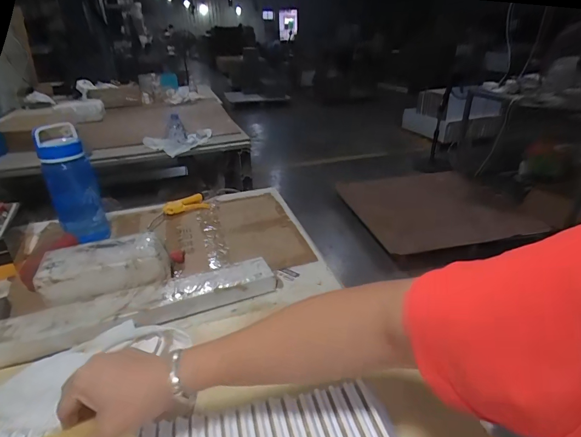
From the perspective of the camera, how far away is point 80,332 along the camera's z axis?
59.2 centimetres

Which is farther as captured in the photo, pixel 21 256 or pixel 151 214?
pixel 151 214

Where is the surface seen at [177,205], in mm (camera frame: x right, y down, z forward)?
(-325, -39, 1049)

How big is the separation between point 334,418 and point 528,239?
2048 mm

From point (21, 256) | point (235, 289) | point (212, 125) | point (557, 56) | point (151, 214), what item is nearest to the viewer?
point (235, 289)

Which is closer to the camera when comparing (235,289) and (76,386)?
(76,386)

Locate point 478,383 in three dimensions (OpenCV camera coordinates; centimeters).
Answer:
(12.1, 10.6, 23.3)

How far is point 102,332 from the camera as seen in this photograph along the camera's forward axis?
1.967 ft

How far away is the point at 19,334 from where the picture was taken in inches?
22.80

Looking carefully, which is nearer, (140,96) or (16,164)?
(16,164)

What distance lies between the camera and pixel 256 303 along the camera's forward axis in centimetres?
69.1

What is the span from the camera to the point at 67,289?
2.069 feet

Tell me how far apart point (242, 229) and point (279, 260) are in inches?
6.42

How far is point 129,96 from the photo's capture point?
2.292 meters

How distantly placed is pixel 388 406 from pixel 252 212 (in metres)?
0.632

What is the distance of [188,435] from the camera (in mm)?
390

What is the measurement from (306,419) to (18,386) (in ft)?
1.266

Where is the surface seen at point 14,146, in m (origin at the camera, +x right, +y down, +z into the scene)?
(-1.158, -0.302, 1.525)

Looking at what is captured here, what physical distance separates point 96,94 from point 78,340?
2195mm

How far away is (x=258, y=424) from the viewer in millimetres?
399

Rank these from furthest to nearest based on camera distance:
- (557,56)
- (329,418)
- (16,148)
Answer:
(557,56) > (16,148) > (329,418)

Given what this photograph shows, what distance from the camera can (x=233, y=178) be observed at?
69.26 inches

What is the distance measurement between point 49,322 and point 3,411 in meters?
0.159
